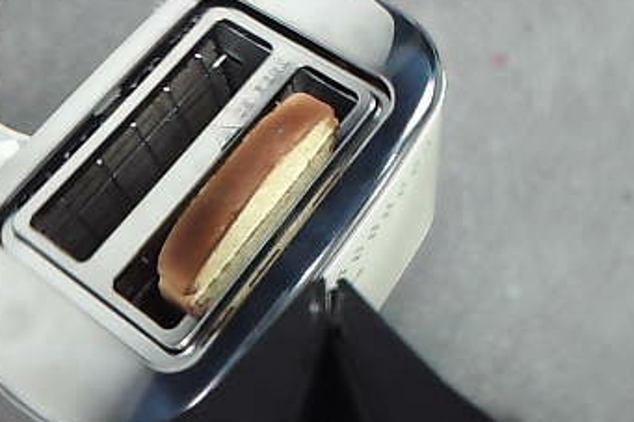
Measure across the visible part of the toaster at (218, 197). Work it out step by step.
Physical size ≈ 25.1 cm
Opposite edges: (4, 392), (413, 22)
Apparent size = √((413 − 4)² + (392 − 22)²) = 552 px
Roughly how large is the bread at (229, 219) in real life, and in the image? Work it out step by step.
Physical size ≈ 10.9 cm
Opposite edges: (165, 298), (323, 103)
Apparent size = √((323 − 165)² + (298 − 103)²) = 251 px
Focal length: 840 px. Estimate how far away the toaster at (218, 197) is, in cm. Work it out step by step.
Distance = focal length × physical size / apparent size = 840 × 25.1 / 552 = 38.2 cm
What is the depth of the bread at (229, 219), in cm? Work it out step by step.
Distance = focal length × physical size / apparent size = 840 × 10.9 / 251 = 36.5 cm
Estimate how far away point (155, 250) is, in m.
0.38
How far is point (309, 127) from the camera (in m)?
0.37
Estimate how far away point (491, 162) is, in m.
0.58
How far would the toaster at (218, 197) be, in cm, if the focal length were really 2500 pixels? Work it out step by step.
Distance = focal length × physical size / apparent size = 2500 × 25.1 / 552 = 113.7 cm
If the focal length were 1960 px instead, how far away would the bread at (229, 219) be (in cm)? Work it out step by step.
Distance = focal length × physical size / apparent size = 1960 × 10.9 / 251 = 85.1 cm
